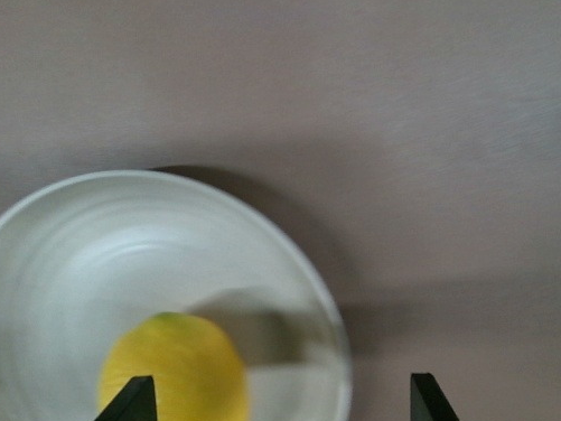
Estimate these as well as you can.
[request] How far away does pixel (72, 236) sit from the point where this was shot?
(a) 45.5 centimeters
(b) 22.1 centimeters
[reply] (b)
[request] How far away does the plate at (65, 254) sit from the point where this was shot?
(a) 13.4 centimeters
(b) 37.6 centimeters
(c) 8.0 centimeters
(d) 22.5 centimeters
[reply] (d)
[request] How far away does the lemon at (176, 394) sit from the point where this was shot?
(a) 18.0 centimeters
(b) 8.3 centimeters
[reply] (a)
[request] How far away does pixel (529, 345) sit from the point where this was shot?
(a) 11.5 centimeters
(b) 36.2 centimeters
(c) 20.4 centimeters
(d) 64.3 centimeters
[reply] (c)
[request] How far away does pixel (340, 149) sit from the point where this was shot?
(a) 45.1 centimeters
(b) 20.5 centimeters
(c) 9.4 centimeters
[reply] (b)
